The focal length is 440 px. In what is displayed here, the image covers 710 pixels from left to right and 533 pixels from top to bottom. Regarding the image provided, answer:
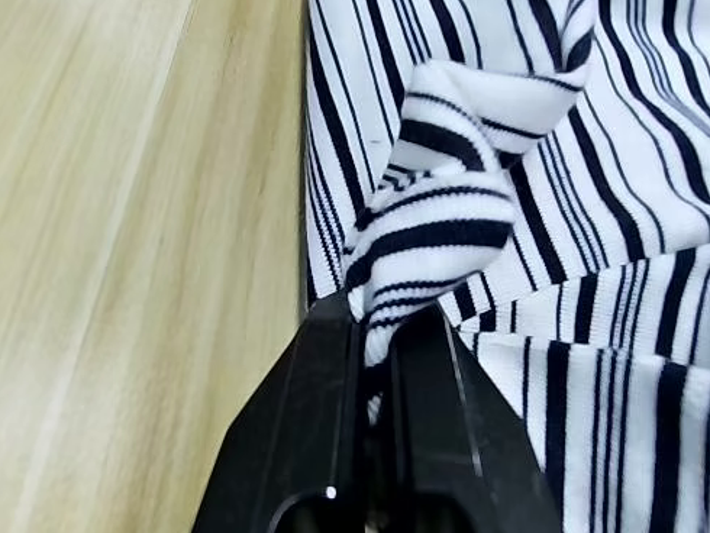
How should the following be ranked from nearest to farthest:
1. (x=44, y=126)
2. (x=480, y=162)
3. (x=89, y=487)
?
(x=480, y=162), (x=89, y=487), (x=44, y=126)

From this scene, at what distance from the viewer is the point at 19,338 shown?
113 millimetres

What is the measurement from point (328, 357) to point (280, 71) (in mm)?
104

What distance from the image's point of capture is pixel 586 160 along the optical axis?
0.379 feet

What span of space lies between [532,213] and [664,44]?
7.5 centimetres

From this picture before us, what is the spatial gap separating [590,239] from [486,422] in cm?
7.0

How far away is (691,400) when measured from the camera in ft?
0.265

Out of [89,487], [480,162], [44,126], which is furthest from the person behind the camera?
[44,126]

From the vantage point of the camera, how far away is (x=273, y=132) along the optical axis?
0.129m

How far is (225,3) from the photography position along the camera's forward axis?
0.151 m

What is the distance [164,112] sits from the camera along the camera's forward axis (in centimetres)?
13.6

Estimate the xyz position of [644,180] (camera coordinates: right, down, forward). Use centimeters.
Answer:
(7.8, -2.3, 11.4)

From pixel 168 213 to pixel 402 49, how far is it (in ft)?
0.274

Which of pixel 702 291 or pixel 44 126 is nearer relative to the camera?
pixel 702 291

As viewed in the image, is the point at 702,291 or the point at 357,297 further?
the point at 702,291

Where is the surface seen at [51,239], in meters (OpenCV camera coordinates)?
(-0.080, -0.007, 0.122)

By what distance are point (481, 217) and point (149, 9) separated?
14.5cm

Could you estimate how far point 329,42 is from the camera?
0.139 meters

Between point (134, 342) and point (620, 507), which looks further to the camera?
point (134, 342)

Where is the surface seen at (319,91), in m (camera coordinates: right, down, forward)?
(-0.010, -0.052, 0.132)

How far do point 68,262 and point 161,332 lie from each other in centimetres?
3.3

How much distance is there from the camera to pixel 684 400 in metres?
0.081

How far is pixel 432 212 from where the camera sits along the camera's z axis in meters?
0.072
